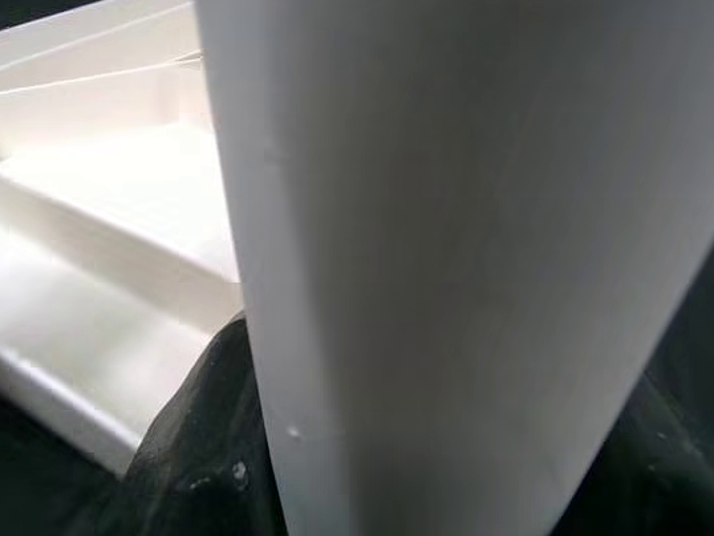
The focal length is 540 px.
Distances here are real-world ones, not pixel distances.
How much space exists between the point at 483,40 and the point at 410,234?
0.02m

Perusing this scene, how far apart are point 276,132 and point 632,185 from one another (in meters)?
0.04

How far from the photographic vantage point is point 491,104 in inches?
1.90

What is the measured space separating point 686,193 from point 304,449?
0.156 ft

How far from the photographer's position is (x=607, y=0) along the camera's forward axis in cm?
4.4

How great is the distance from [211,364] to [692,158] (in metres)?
0.06

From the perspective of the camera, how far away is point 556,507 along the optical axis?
0.201ft

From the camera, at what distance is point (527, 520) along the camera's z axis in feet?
0.20

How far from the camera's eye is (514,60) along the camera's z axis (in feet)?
0.15

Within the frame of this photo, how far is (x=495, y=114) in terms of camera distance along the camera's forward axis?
0.160ft

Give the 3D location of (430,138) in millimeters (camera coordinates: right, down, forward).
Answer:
(7, -12, 50)

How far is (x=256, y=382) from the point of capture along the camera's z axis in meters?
0.07

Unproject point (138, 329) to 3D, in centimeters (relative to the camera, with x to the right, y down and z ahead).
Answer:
(-8.0, 2.2, 19.6)

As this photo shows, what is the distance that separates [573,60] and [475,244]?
0.02 meters

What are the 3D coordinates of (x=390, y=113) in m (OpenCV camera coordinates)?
(0.003, -0.014, 0.049)

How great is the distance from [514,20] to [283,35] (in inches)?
0.80

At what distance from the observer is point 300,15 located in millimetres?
47

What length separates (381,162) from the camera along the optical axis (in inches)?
2.03
